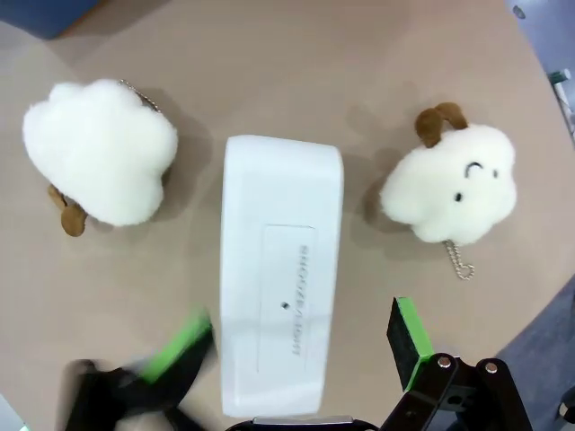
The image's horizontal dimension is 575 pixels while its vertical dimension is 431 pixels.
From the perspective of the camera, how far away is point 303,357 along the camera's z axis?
13.5 cm

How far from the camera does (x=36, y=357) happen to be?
192 millimetres

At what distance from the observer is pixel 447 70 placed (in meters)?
0.197

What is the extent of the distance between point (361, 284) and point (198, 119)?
0.147 meters

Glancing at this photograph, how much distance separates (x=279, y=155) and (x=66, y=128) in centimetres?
11.5

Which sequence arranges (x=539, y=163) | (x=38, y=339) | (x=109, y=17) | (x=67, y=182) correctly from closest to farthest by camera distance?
(x=67, y=182) → (x=109, y=17) → (x=38, y=339) → (x=539, y=163)

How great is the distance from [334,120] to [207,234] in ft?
0.345

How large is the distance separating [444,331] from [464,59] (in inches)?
8.14

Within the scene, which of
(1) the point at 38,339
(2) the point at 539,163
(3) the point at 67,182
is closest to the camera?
(3) the point at 67,182

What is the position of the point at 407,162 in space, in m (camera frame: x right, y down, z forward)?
(0.067, -0.034, 0.171)

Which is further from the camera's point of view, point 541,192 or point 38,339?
point 541,192

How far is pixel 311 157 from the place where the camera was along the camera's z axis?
0.422 feet

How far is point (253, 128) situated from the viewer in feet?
0.624

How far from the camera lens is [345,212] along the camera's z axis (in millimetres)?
201

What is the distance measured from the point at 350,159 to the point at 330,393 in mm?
167

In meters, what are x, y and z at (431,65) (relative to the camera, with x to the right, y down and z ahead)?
(0.101, -0.110, 0.195)

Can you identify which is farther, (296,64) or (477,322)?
(477,322)

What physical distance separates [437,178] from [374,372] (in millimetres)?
146

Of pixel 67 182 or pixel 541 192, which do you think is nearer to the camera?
pixel 67 182

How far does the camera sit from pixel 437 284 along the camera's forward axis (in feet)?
0.700

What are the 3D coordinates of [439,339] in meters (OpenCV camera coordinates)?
(0.116, 0.090, 0.220)

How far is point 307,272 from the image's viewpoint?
5.12 inches

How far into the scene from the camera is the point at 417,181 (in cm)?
16.7
